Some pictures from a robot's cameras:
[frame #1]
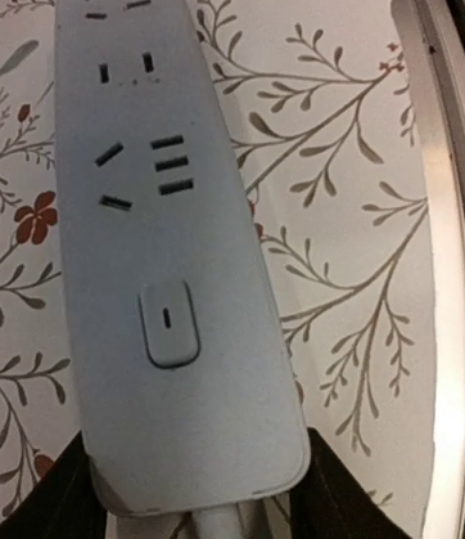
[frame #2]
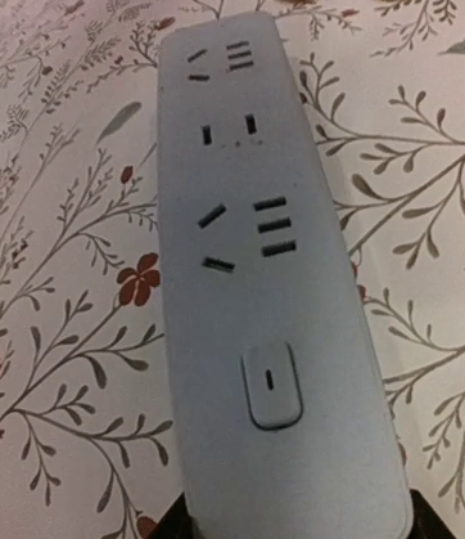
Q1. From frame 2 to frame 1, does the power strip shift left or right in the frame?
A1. left

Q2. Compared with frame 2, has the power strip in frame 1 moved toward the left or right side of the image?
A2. left

